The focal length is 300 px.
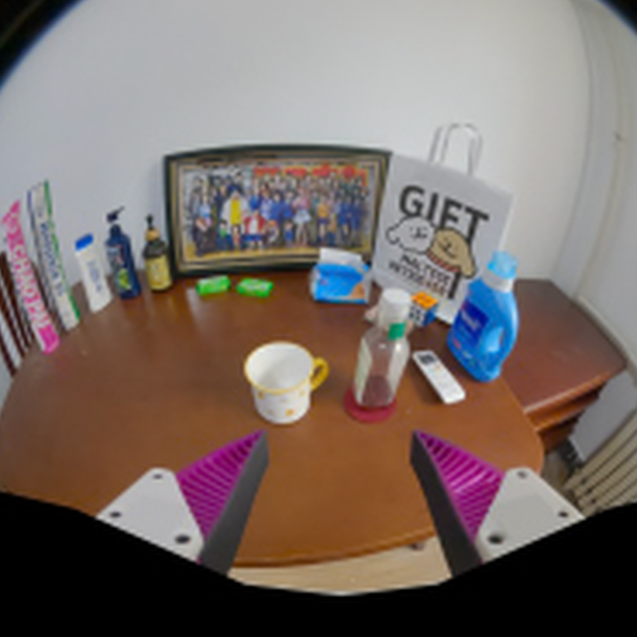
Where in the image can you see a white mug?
(284,380)

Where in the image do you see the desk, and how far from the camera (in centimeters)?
(163,421), 42.4 centimeters

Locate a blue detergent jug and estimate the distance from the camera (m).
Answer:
[483,315], 0.490 m

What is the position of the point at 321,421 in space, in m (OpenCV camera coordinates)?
(0.004, 0.162, 0.454)

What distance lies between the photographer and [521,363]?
2.150 feet

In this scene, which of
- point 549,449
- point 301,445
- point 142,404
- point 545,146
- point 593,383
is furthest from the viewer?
point 549,449

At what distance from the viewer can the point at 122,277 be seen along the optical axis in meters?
0.647

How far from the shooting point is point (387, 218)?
68.3cm

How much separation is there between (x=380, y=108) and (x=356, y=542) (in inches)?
36.90

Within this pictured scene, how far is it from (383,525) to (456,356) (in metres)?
0.380

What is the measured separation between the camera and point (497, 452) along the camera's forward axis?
396mm

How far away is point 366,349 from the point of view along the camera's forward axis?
408mm

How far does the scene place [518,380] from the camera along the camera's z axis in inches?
24.00

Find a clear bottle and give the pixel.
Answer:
(380, 352)

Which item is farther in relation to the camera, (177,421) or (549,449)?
(549,449)

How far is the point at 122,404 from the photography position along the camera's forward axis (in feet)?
1.429

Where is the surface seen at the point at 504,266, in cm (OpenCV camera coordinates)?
(31.5, -9.0, 43.7)

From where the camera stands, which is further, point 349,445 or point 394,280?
point 394,280

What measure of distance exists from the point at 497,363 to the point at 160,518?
22.43 inches

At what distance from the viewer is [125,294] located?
0.678 metres

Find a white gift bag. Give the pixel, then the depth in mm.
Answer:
[442, 228], 590 mm

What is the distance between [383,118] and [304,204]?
0.335 metres
